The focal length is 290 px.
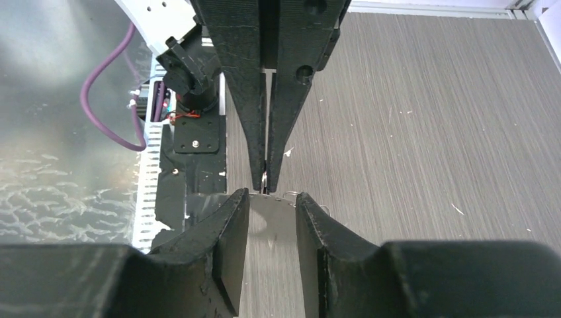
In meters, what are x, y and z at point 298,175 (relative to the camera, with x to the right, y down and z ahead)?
(0.033, 0.021, 0.456)

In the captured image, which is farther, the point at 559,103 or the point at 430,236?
the point at 559,103

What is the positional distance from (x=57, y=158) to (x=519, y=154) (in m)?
0.778

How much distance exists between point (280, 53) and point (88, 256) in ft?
0.333

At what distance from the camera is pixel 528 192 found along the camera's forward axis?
1.619 feet

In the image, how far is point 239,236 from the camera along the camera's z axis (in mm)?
117

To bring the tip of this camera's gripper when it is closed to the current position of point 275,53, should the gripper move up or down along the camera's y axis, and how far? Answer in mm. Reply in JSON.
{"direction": "up", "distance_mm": 65}

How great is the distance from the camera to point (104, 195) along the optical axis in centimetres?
40.9

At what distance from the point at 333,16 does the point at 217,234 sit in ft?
0.275

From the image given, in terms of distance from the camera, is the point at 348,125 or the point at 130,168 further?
the point at 348,125

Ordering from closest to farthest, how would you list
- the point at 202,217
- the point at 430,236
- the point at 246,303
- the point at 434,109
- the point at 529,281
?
the point at 529,281 → the point at 246,303 → the point at 202,217 → the point at 430,236 → the point at 434,109

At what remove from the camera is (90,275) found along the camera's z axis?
0.032 m

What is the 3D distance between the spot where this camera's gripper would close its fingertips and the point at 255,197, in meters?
0.290

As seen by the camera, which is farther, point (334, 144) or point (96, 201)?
point (334, 144)

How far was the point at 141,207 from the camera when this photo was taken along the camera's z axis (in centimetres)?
41.0

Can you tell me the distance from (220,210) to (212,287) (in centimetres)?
4.6

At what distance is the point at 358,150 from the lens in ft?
1.590

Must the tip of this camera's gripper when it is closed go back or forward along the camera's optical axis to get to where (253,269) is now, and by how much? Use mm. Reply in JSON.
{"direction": "forward", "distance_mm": 250}

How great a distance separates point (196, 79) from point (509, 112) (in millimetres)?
589

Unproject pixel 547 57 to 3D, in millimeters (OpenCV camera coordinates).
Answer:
(591, -230, 620)

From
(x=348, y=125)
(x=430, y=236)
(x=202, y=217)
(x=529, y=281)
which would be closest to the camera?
(x=529, y=281)

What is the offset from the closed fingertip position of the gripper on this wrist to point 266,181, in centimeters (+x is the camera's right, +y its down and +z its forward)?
(-0.3, -0.7, 2.1)

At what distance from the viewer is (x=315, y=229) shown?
92mm

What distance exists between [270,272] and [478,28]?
683 millimetres

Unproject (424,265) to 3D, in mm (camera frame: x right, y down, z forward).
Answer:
(17, 12, 33)

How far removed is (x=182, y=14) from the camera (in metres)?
0.340

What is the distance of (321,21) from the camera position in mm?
102
